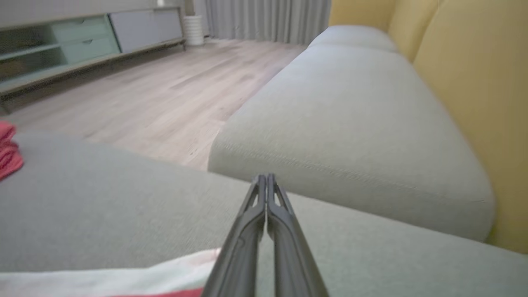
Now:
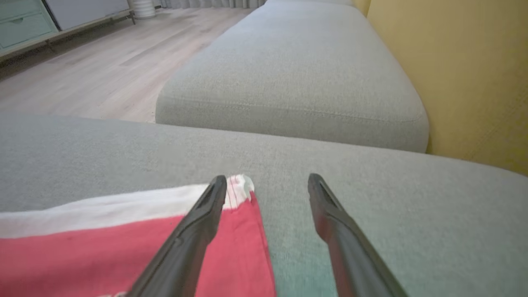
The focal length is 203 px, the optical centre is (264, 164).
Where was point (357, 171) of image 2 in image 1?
[441, 277]
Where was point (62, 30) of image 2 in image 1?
[122, 52]
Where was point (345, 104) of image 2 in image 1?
[409, 176]
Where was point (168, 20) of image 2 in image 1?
[215, 50]
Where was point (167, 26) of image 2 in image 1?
[213, 55]
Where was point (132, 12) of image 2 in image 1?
[184, 40]
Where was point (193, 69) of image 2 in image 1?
[251, 118]
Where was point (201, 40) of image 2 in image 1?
[243, 71]
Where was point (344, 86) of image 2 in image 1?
[406, 154]
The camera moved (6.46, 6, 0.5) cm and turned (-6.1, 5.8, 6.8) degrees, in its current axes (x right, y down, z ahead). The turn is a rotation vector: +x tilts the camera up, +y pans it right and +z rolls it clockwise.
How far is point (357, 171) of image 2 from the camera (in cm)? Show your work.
In image 1: (441, 277)
Lens distortion: too large to triangulate
Depth ~ 20.6 cm
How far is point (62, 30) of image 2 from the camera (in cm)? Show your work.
In image 1: (122, 52)
Lens distortion: too large to triangulate
Depth ~ 161.1 cm
